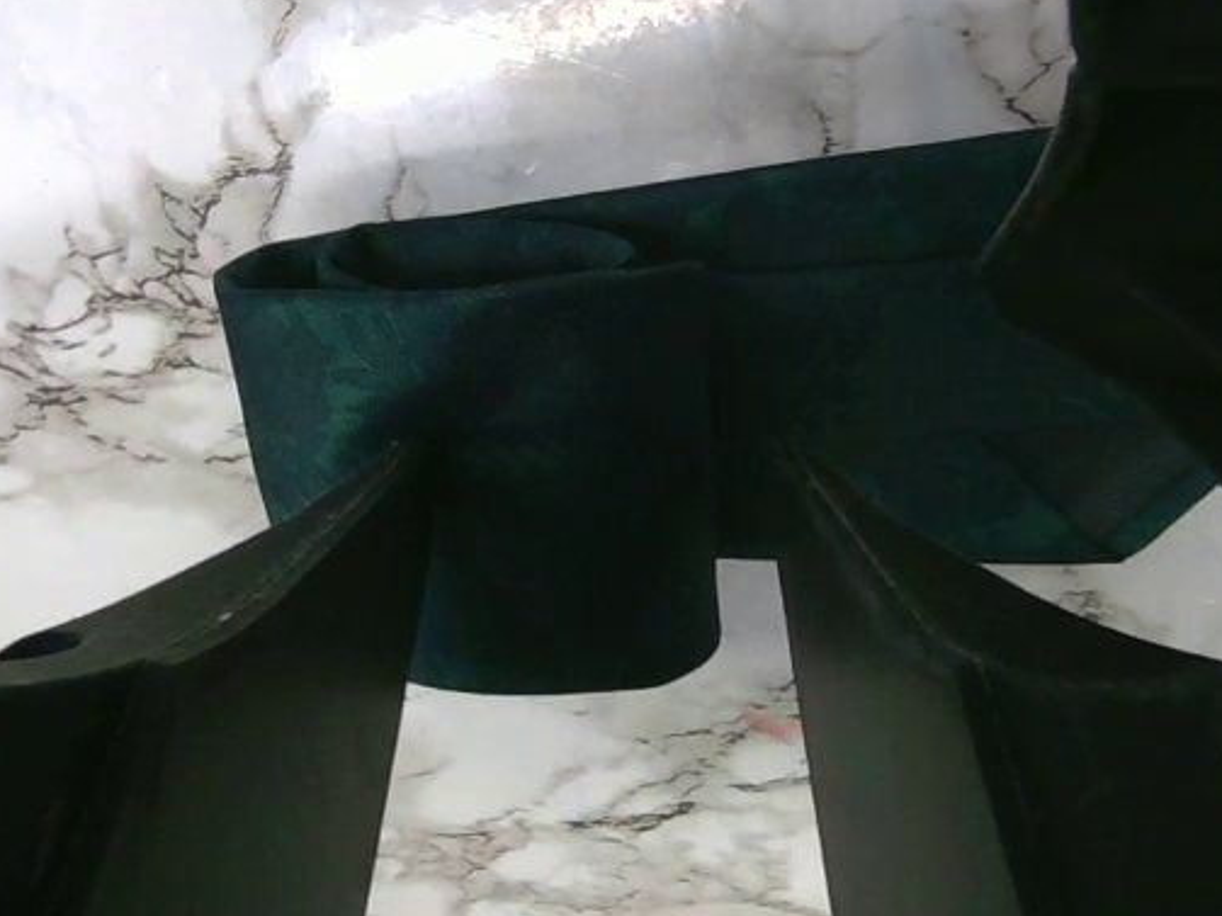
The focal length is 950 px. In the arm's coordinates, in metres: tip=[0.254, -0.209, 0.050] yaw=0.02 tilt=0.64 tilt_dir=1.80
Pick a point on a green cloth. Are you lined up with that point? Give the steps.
Green cloth: at (601, 360)
Where the gripper would land if lowered vertically: (597, 469)
Offset right in the picture ≈ 0.002 m
Offset up in the picture ≈ 0.019 m
Picture right, in the arm's axes = (cos(yaw), sin(yaw)) = (cos(0.02), sin(0.02)) = (1.000, 0.020)
Picture up, in the arm's axes = (-sin(yaw), cos(yaw)) = (-0.020, 1.000)
Move = offset right × picture right + offset up × picture up = 0.002 × (1.000, 0.020) + 0.019 × (-0.020, 1.000) = (0.002, 0.019) m
Goal = tip + move = (0.254, -0.209) + (0.002, 0.019) = (0.256, -0.190) m
Distance to move = √(0.002² + 0.019²) = 0.019 m
Lined up (within 0.02 m)? 0.019 < 0.02, so yes
